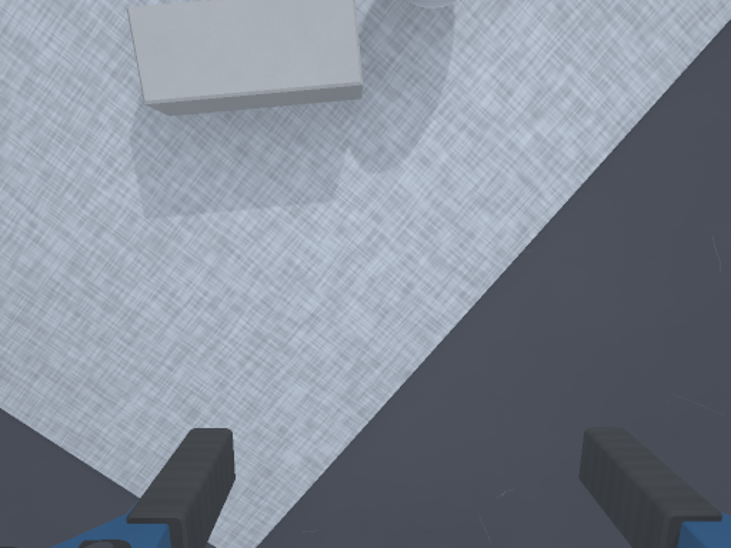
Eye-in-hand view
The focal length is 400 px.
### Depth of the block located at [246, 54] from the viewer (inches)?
Roughly 6.5 inches from the viewpoint.

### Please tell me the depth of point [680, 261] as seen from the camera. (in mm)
217 millimetres from the camera.

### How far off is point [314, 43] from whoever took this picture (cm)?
16.5 centimetres or so.

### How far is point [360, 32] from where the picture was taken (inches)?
The depth is 7.4 inches.

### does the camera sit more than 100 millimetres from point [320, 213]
yes

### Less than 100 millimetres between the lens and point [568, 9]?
no

